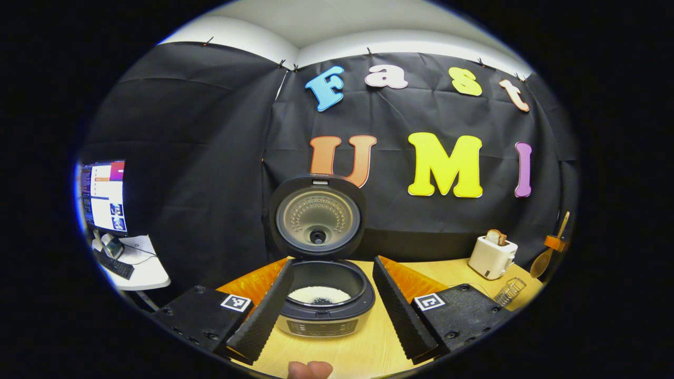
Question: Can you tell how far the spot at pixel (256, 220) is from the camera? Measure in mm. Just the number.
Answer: 790

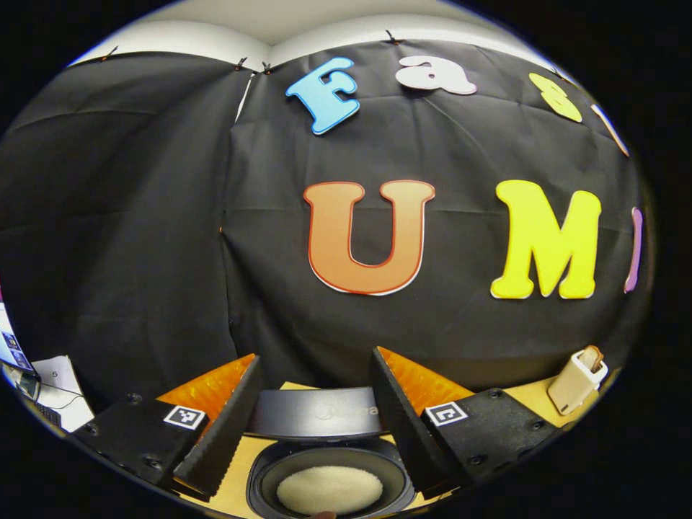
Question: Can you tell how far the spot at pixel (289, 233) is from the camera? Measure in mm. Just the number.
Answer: 569

